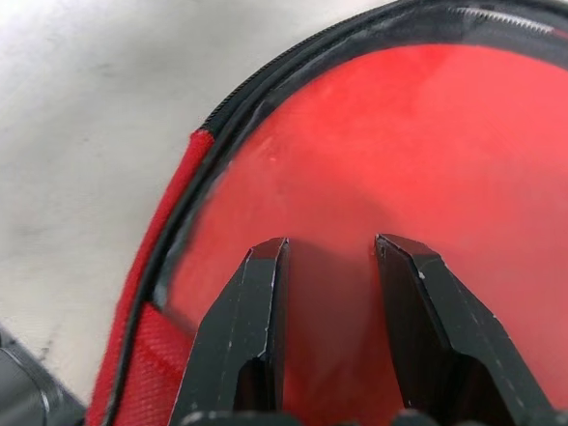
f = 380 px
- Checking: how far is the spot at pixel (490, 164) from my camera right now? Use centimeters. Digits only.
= 11.8
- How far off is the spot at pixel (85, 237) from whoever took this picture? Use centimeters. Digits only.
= 11.0
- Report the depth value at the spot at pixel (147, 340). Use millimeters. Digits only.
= 84
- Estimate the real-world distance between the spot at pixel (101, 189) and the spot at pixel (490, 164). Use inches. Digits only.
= 4.7
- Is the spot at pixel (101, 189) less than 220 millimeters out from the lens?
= Yes
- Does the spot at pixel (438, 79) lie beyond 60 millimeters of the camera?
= Yes
